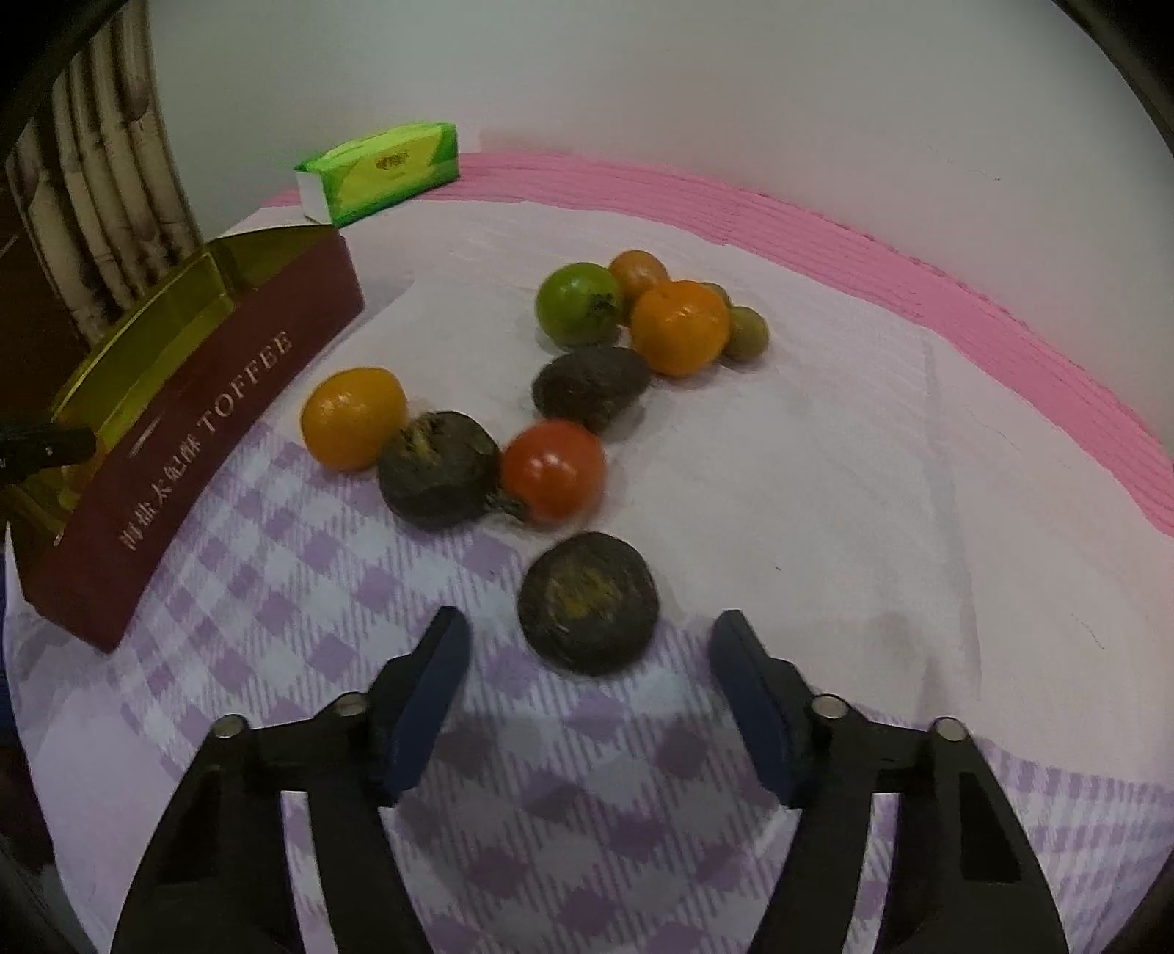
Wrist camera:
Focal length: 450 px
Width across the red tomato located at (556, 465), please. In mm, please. Close to 29 millimeters.
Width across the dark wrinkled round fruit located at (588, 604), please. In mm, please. Close to 34 millimeters.
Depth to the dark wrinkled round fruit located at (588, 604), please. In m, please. 0.105 meters, roughly.
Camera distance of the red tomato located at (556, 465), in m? Somewhere near 0.122 meters.
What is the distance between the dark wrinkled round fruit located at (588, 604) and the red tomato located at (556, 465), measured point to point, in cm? Roughly 3.9 centimeters in a straight line.
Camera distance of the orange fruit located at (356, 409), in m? It's 0.130 meters away.
